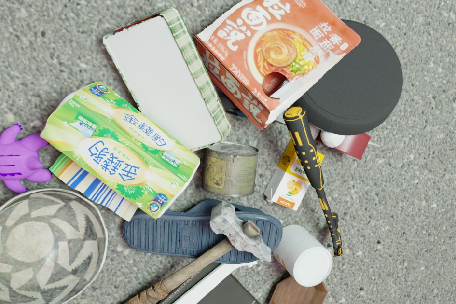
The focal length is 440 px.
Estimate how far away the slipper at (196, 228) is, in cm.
76.5
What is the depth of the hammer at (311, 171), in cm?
76.6
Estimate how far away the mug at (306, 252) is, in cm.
83.9
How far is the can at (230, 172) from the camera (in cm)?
74.0
